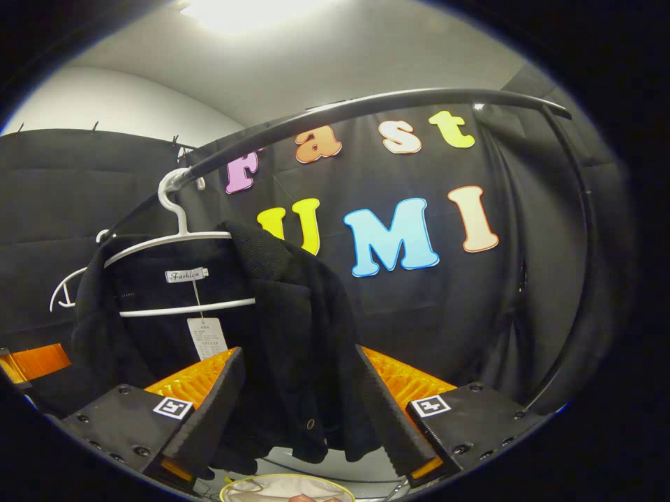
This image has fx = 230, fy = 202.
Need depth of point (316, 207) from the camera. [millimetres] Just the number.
962
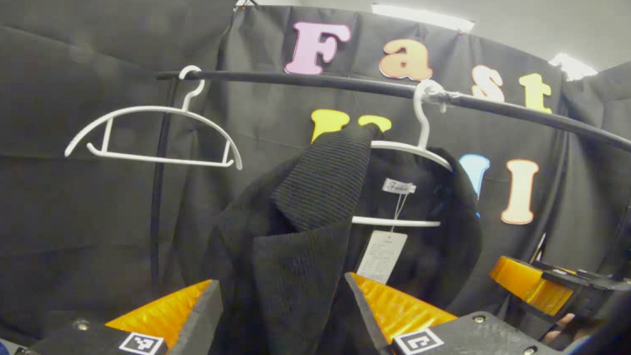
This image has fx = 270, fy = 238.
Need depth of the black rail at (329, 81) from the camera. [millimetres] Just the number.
346
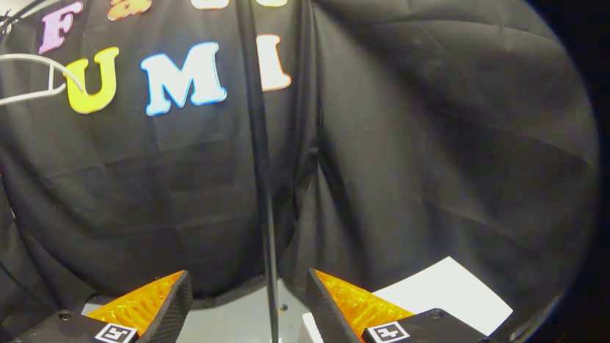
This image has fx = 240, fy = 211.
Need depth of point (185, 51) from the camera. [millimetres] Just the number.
784
